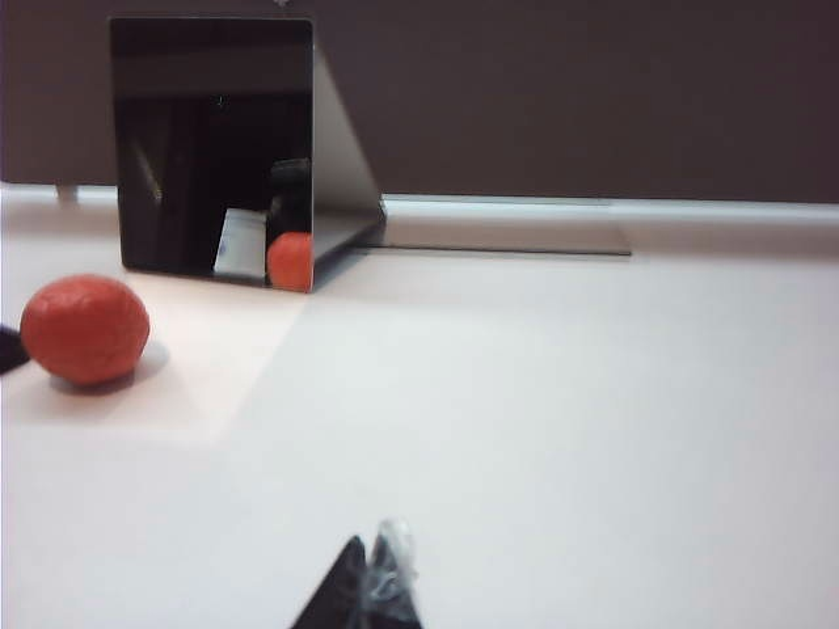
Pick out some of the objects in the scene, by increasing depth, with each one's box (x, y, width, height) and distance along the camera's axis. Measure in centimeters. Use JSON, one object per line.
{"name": "red ball", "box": [21, 274, 128, 111], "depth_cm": 37.6}
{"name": "red ball", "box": [266, 232, 47, 60], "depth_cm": 53.0}

